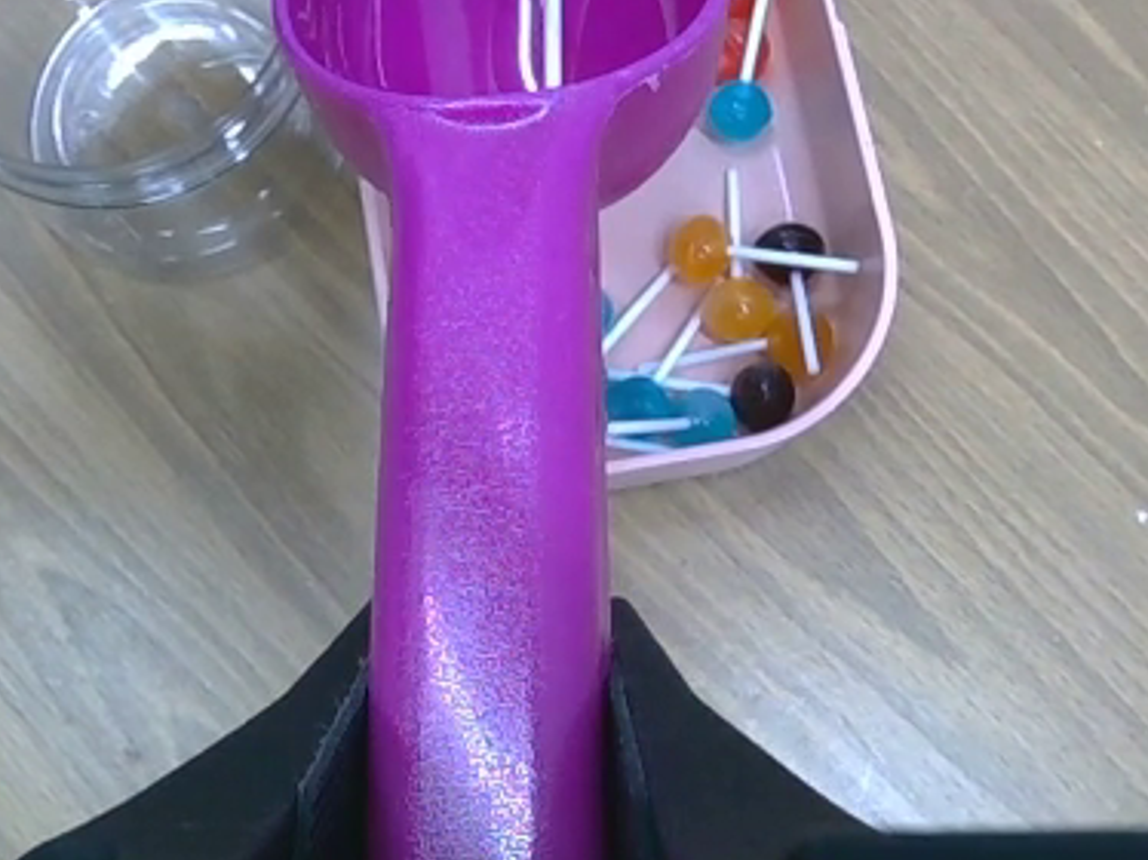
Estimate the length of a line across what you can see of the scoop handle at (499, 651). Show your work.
Physical size ≈ 2.2 cm
Edges: (372, 651), (606, 651)
Size in the image = 606 − 372 = 234 px
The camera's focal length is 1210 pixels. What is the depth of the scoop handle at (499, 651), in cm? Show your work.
Depth = focal length × physical size ÷ size in the image = 1210 × 2.2 ÷ 234 = 11.4 cm
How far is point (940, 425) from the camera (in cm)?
27.3
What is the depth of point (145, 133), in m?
0.287
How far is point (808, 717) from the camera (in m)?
0.264
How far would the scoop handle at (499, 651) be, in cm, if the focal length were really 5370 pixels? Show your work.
Depth = focal length × physical size ÷ size in the image = 5370 × 2.2 ÷ 234 = 50.5 cm
